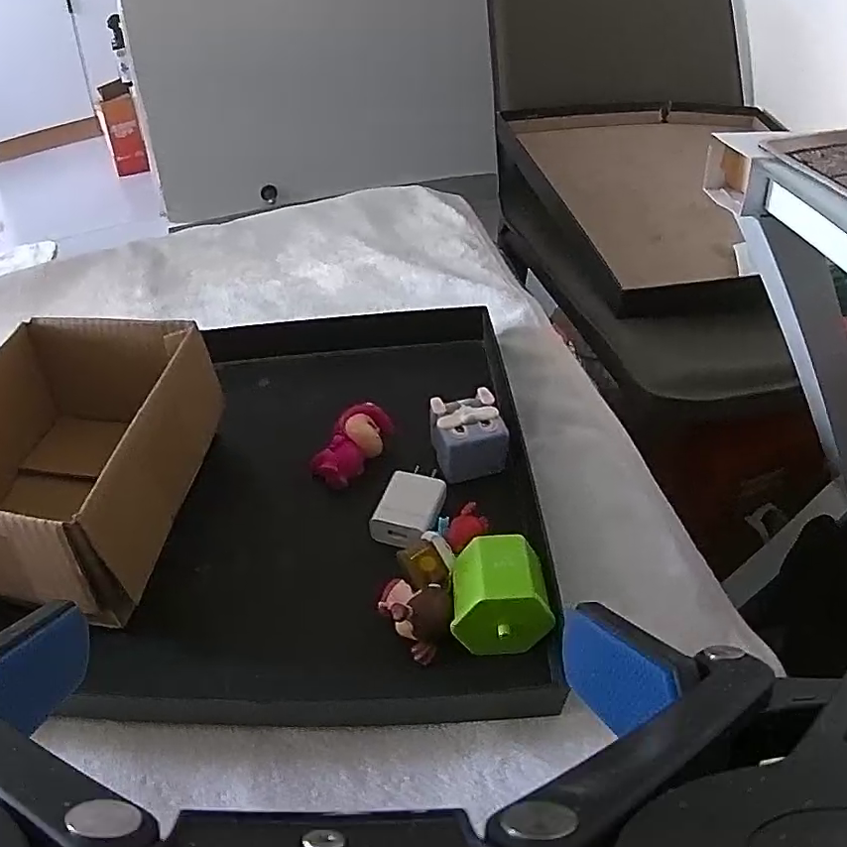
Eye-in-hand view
Prompt: width of the white charger at pixel x=407, y=511, in inches?
Response: roughly 1.6 inches

Prompt: Give a pixel on the shallow brown tray, and its distance along the optical axis in inches.
Response: x=633, y=213, 27.7 inches

